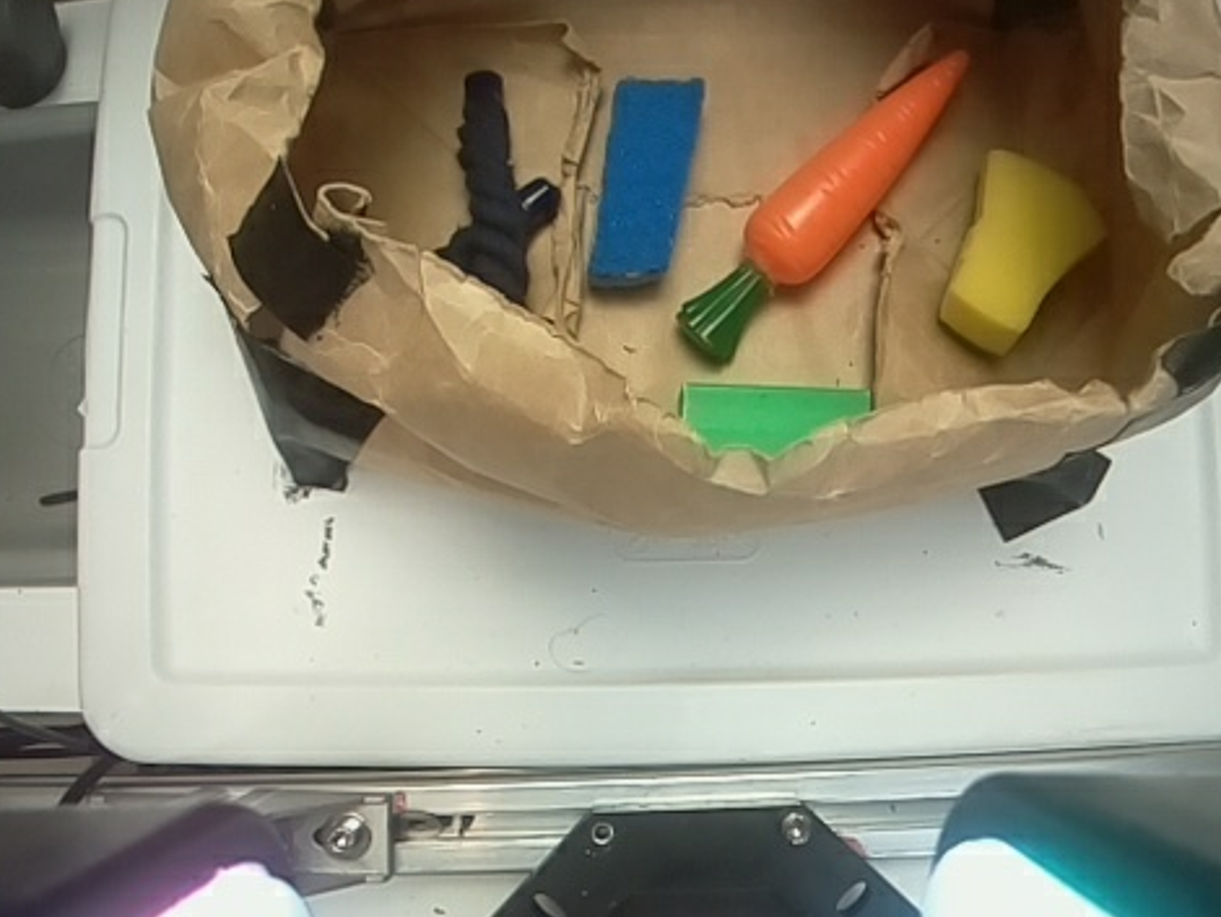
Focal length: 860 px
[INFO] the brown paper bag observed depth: 11 inches
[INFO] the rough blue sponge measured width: 1 inch
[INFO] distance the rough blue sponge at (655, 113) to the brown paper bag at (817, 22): 3 inches
